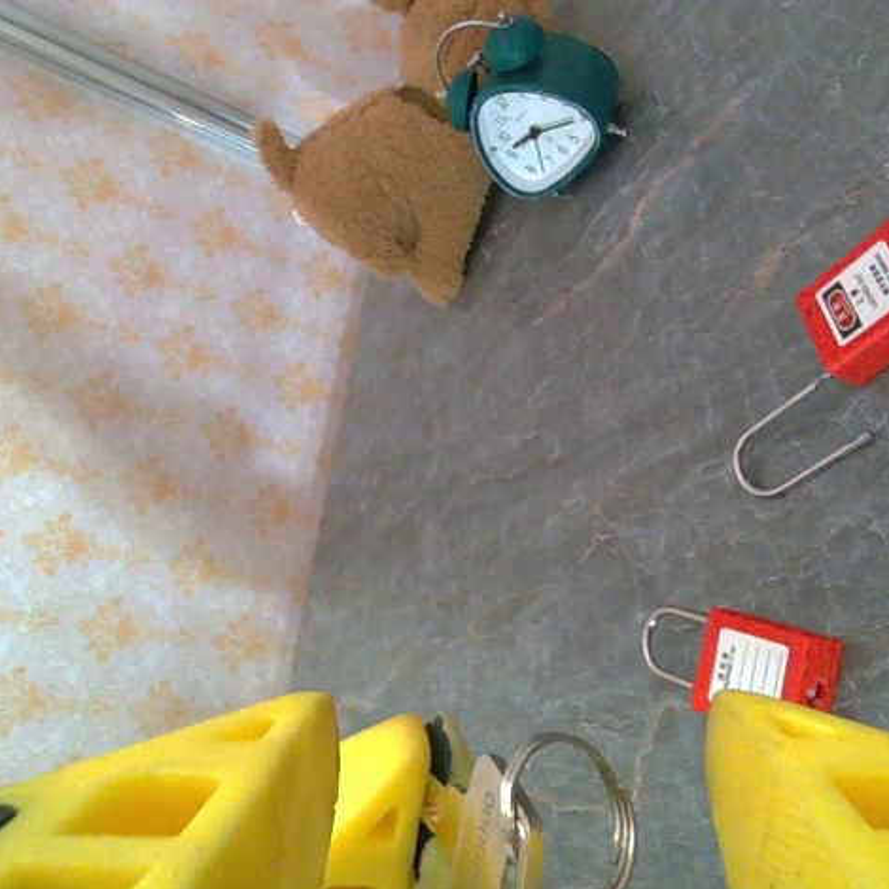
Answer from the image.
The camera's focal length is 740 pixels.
up/down move to align with the keyed padlock at <888, 294> (tool frame)	up 0.010 metres
fingertip plane to the keyed padlock at <888, 294>	0.178 metres
lateral correction for the keyed padlock at <888, 294>	right
